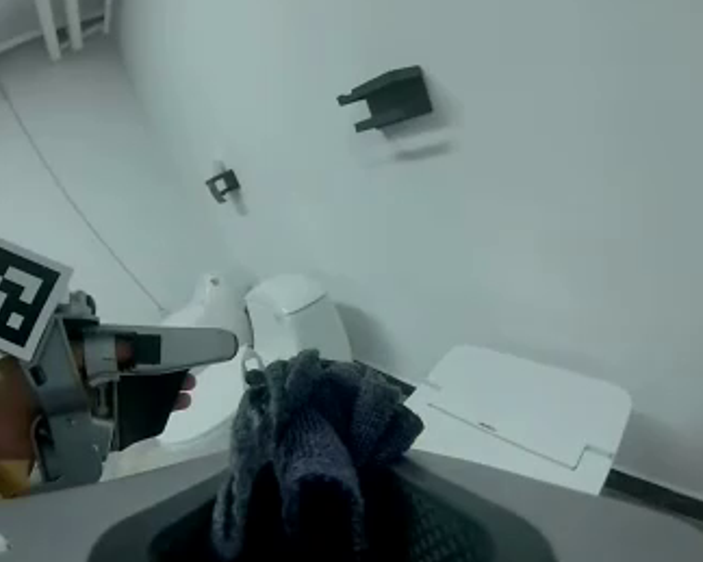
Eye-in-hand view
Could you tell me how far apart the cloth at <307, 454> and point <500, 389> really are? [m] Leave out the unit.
0.650

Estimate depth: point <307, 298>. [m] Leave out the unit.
1.050

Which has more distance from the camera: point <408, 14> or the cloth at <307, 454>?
point <408, 14>

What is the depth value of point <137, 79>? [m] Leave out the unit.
1.901

